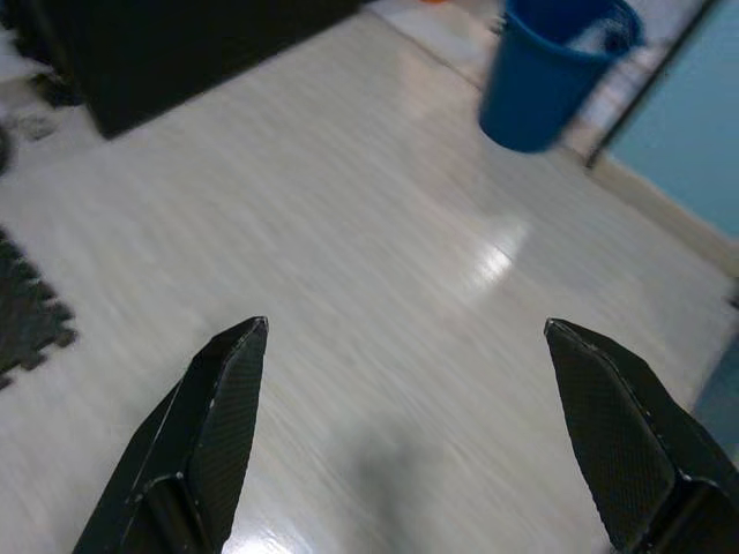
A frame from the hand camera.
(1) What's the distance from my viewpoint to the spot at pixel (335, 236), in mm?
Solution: 953mm
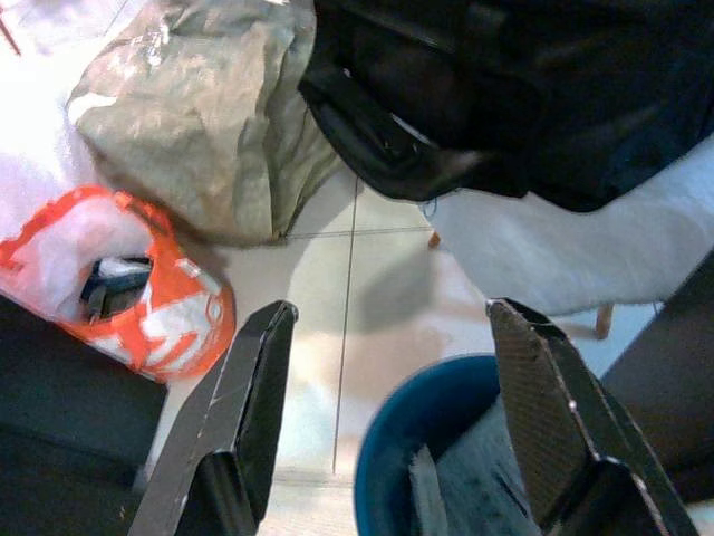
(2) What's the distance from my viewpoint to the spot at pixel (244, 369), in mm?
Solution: 81mm
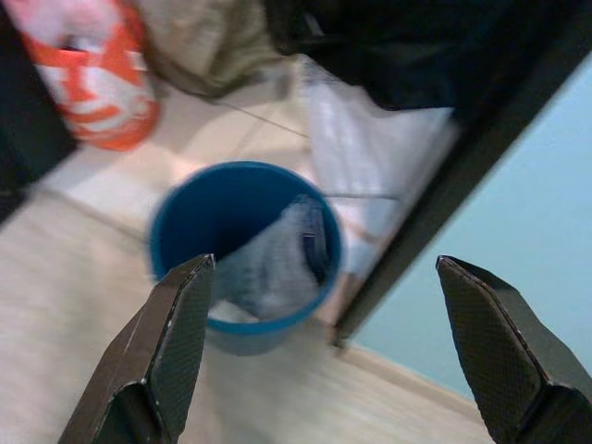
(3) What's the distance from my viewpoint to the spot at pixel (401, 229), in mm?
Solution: 481mm
